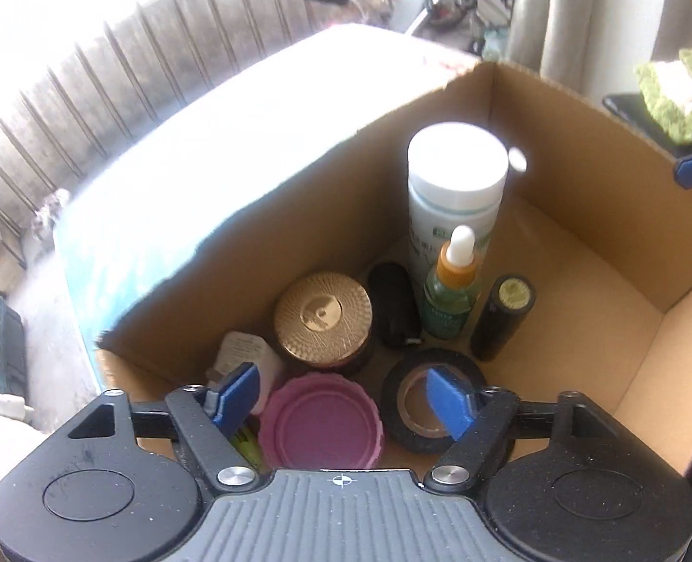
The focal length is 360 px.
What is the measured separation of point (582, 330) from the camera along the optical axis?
8.02 inches

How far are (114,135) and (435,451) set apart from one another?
6.069 feet

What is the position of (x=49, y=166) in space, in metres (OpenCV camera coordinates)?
(-1.382, -0.542, 1.209)

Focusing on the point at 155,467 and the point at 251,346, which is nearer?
the point at 155,467

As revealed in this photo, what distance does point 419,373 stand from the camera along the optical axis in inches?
7.62

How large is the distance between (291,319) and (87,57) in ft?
5.588

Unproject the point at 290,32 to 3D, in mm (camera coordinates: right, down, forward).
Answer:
(-302, -1345, 1617)

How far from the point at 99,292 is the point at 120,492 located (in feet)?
1.102

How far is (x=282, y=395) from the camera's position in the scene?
0.182 m

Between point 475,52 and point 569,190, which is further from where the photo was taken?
point 475,52

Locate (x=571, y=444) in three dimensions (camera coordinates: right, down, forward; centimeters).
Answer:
(4.9, 3.5, 6.2)

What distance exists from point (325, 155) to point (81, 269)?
33.3 cm

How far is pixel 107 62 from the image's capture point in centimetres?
112.8

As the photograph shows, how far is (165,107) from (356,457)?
184.9 centimetres

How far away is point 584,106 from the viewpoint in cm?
17.2

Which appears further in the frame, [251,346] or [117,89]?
[117,89]

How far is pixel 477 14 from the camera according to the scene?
0.931m

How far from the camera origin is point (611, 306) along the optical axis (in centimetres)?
20.7

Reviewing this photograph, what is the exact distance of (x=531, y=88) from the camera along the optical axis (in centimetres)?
19.5

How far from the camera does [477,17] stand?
0.957 metres

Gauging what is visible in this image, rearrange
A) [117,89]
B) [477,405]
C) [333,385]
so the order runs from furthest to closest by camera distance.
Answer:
1. [117,89]
2. [333,385]
3. [477,405]

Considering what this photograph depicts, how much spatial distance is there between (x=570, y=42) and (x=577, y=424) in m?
1.215

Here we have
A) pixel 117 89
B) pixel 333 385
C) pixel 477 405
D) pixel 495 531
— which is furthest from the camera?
pixel 117 89
